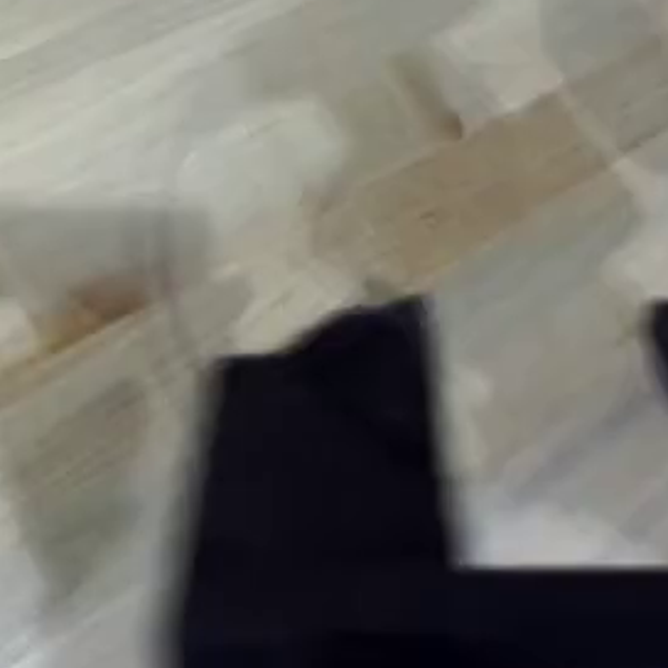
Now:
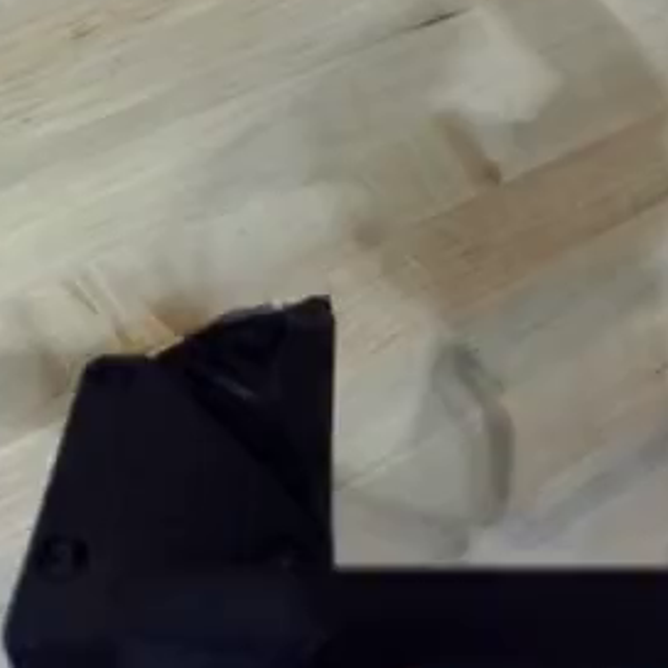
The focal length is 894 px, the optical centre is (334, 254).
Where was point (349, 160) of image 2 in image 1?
[296, 111]
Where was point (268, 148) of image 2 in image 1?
[203, 97]
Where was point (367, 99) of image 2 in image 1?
[315, 37]
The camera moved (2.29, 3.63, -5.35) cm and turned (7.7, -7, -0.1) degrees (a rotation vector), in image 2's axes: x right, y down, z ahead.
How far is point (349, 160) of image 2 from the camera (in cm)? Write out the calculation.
In image 1: (296, 111)
Lens distortion: small
Without the rotation = (296, 111) rotated by (-7.7, 7, 0.1) degrees = (405, 232)
Shift in y = 232 - 160 = 72 px
Pixels from centre = 232 - 254 = -22 px
Depth = (focal length × move down - pixels from centre × move ahead) / shift = (894 × 3.63 - (-22) × (-5.35)) / 72 = (3245.22 - 117.7) / 72 = 3127.52 / 72 = 43.4 cm
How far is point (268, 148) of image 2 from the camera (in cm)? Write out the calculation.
In image 1: (203, 97)
Lens distortion: small
Without the rotation = (203, 97) rotated by (-7.7, 7, 0.1) degrees = (315, 220)
Shift in y = 220 - 148 = 72 px
Pixels from centre = 220 - 254 = -34 px
Depth = (focal length × move down - pixels from centre × move ahead) / shift = (894 × 3.63 - (-34) × (-5.35)) / 72 = (3245.22 - 181.9) / 72 = 3063.32 / 72 = 42.5 cm
